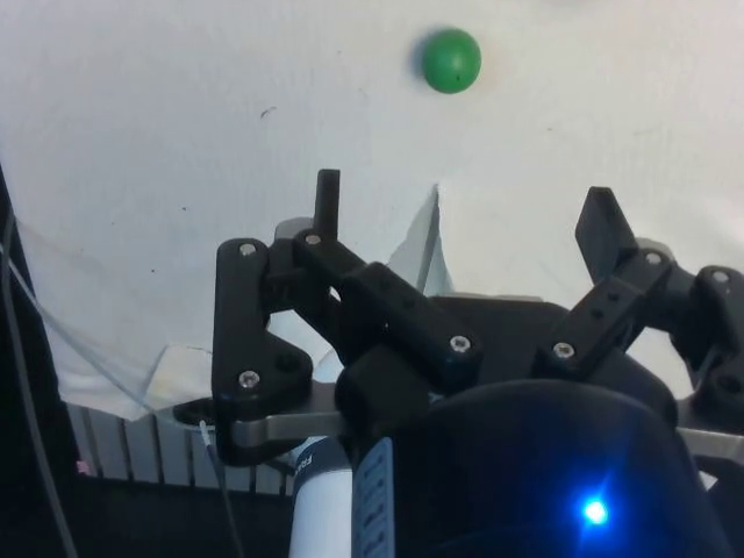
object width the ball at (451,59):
0.040m
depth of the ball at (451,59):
0.487m
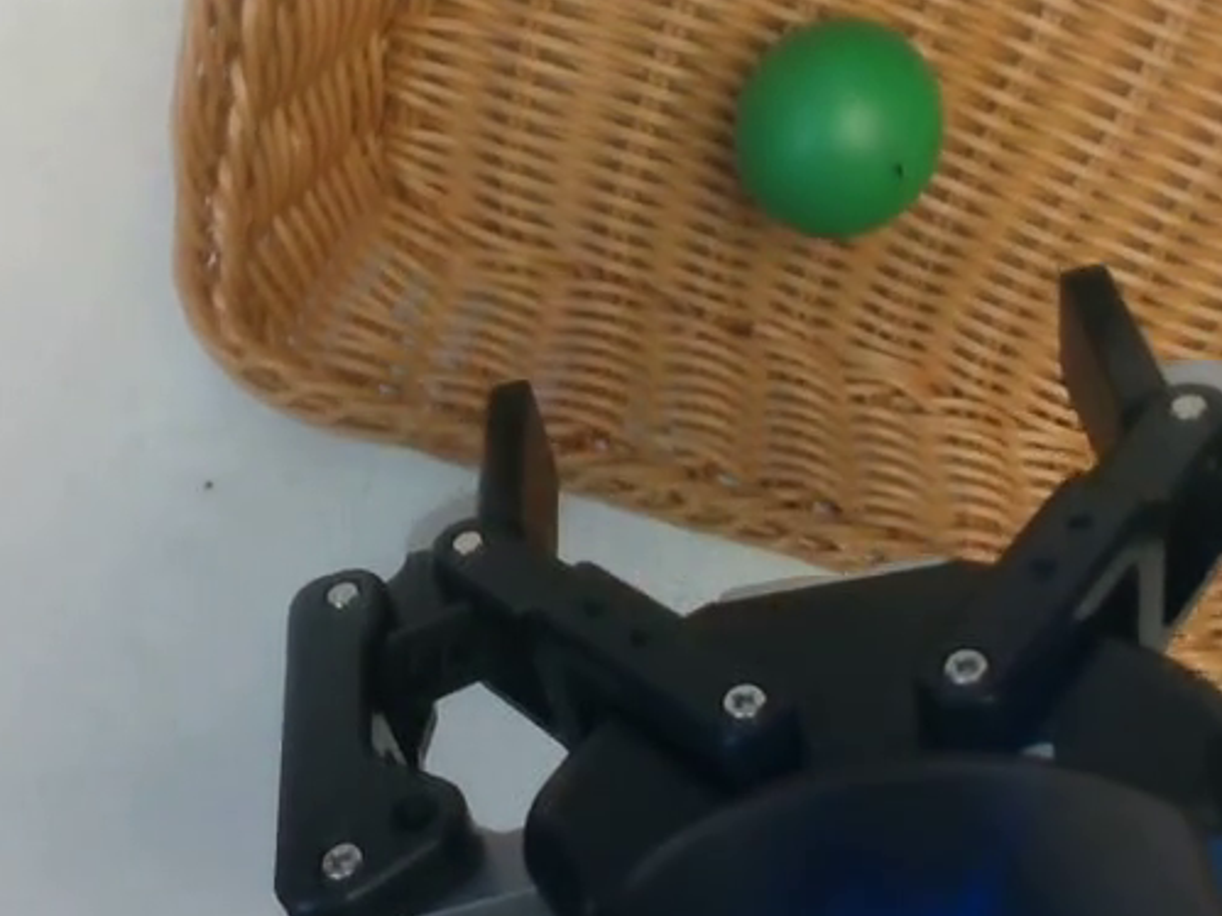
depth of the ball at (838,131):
0.295m
